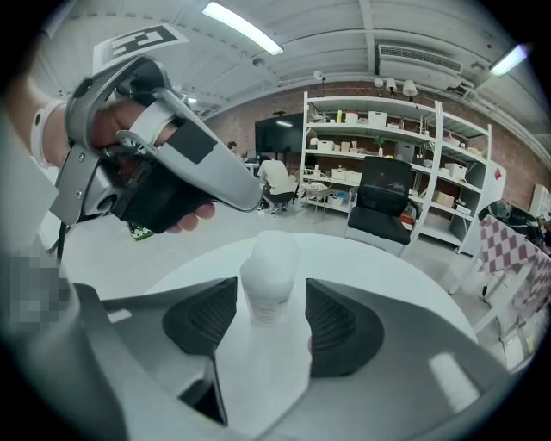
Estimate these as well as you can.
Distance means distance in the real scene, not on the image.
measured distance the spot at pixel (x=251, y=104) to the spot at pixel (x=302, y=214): 302 cm
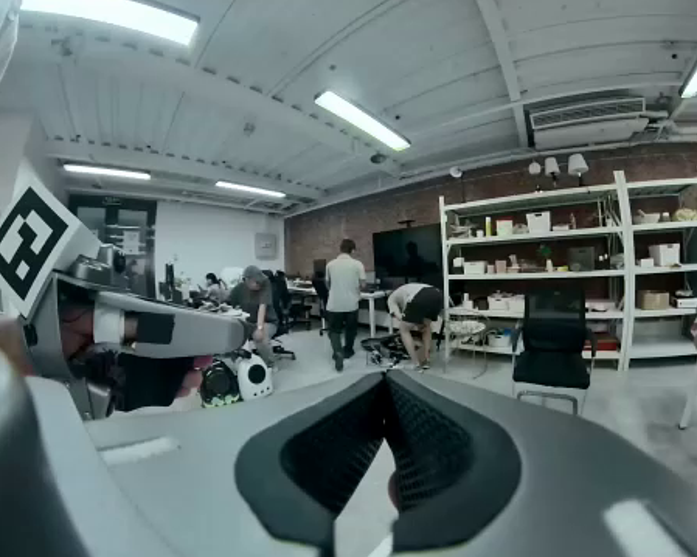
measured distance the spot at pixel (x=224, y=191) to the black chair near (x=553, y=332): 516 cm
